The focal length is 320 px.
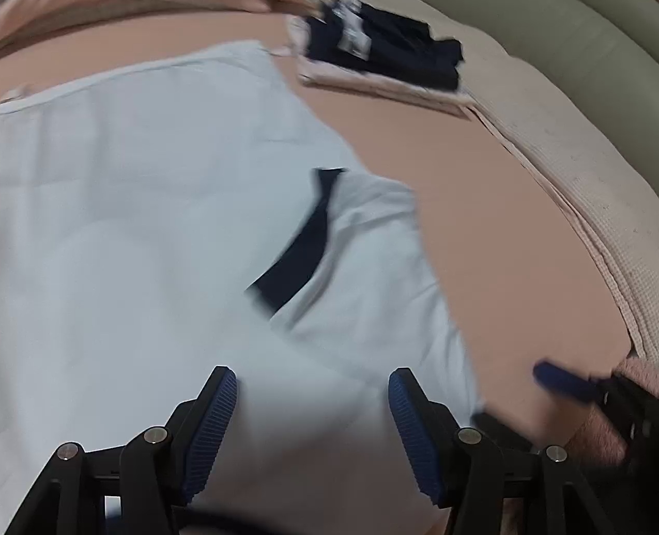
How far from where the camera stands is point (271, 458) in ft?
0.385

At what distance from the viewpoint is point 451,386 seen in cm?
15.6

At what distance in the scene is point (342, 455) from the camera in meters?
0.125

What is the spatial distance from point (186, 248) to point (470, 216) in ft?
0.754

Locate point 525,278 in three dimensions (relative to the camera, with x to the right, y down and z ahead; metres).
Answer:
(0.174, 0.007, 0.242)

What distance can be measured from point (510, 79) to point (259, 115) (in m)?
0.515

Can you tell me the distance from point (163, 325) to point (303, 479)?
0.097 m

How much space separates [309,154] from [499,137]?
0.321m

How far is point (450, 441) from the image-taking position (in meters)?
0.070

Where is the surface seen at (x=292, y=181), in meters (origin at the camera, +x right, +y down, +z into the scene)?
(-0.025, -0.061, 0.219)

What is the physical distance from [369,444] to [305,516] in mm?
46

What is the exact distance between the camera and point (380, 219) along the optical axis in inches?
7.22

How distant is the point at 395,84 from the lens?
1.109 ft

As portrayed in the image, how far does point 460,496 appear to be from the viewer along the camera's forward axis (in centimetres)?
5.3

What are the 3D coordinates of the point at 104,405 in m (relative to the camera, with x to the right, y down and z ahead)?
(-0.101, 0.061, 0.106)

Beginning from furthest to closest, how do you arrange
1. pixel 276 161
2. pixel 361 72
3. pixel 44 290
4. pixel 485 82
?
1. pixel 485 82
2. pixel 361 72
3. pixel 276 161
4. pixel 44 290

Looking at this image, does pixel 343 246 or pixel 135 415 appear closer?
pixel 135 415

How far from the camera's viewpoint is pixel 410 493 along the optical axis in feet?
0.405

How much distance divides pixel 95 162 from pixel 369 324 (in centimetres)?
23.5

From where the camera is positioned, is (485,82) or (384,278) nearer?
(384,278)

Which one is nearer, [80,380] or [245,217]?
[80,380]

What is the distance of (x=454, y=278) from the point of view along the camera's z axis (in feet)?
0.714

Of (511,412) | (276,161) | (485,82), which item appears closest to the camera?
(511,412)
